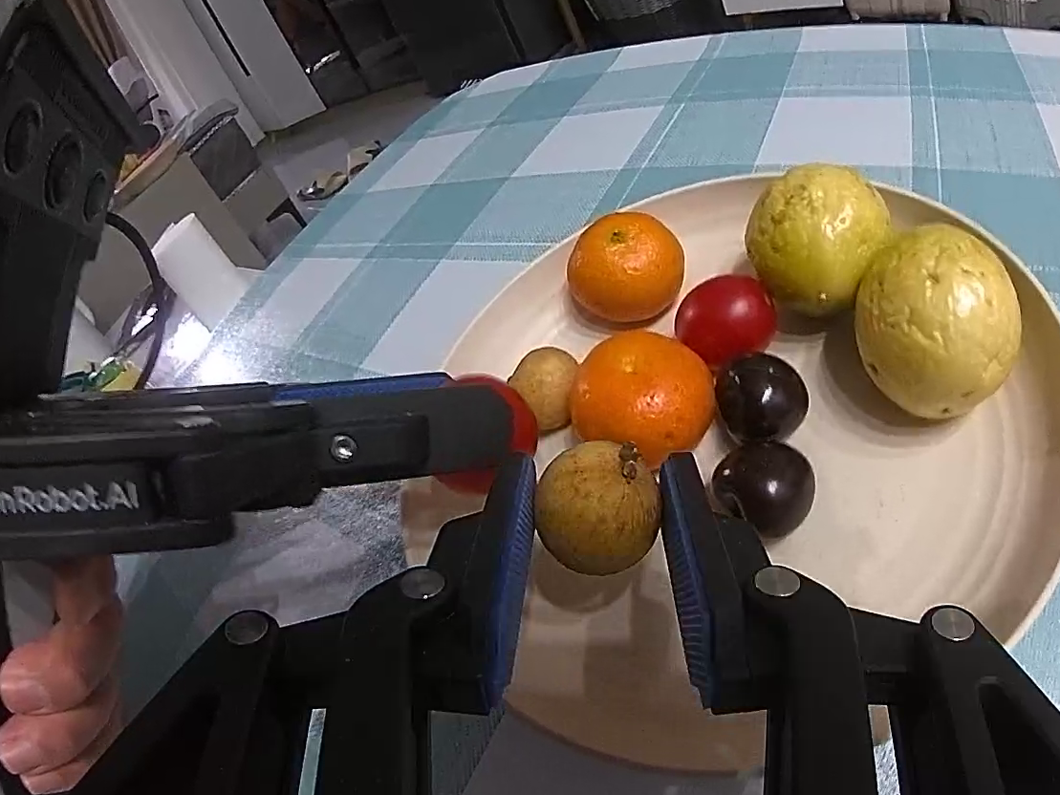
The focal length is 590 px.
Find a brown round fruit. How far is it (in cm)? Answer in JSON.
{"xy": [597, 507], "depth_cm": 10.9}
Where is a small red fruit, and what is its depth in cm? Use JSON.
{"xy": [726, 319], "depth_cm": 16.3}
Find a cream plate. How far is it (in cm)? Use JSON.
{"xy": [970, 587], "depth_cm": 10.4}
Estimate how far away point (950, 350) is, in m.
0.117
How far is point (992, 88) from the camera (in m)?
0.242
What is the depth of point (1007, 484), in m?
0.116
